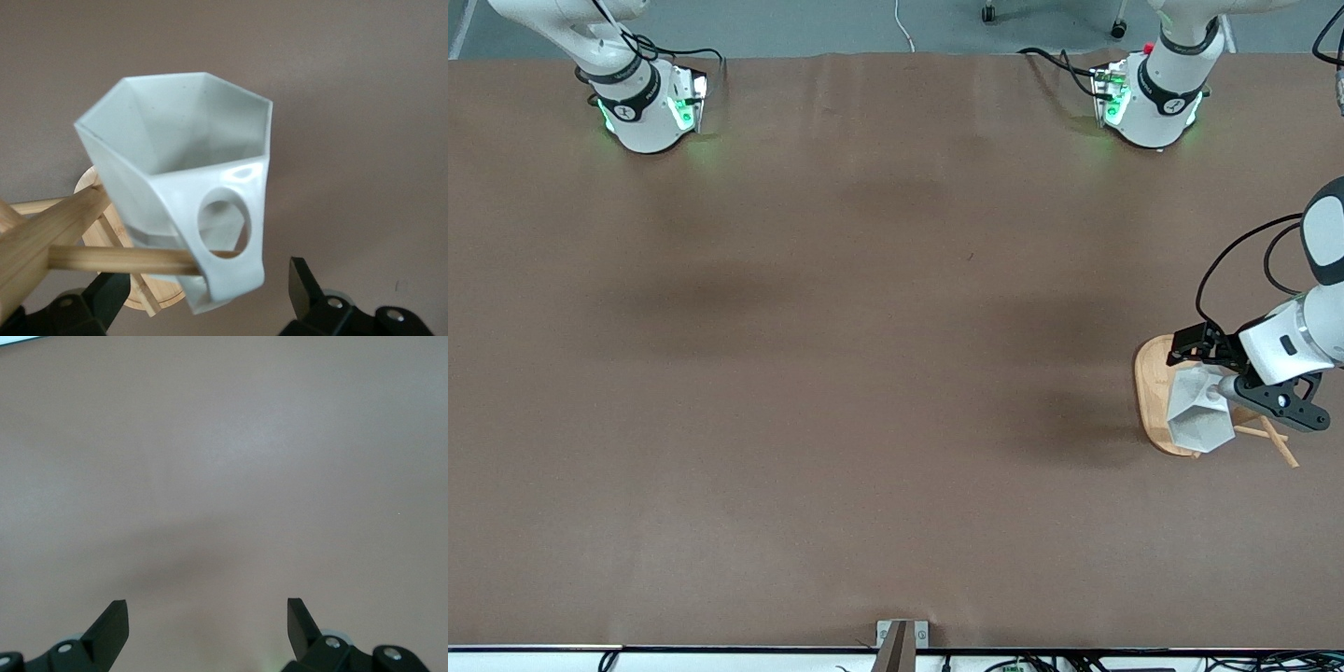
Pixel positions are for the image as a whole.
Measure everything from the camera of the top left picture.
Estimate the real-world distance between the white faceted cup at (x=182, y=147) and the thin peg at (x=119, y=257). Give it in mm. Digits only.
99
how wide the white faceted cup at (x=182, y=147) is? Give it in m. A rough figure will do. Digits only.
0.08
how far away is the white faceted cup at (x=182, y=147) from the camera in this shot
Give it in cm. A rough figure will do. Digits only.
19
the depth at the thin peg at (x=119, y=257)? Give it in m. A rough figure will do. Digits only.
0.11
